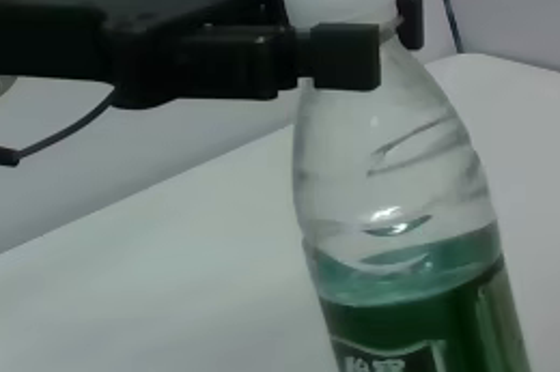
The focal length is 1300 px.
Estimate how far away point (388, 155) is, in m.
0.383
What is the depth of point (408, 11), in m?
0.386
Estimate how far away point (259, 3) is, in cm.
39.1
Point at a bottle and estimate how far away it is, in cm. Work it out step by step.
Location: (393, 196)
Edges: (315, 284), (497, 238)
Size in pixels = sqrt((497 - 315)^2 + (284 - 238)^2) = 188 px
True size: about 5.7 cm
Depth = focal length * true size / size in pixels = 1300 * 5.7 / 188 = 39.4 cm
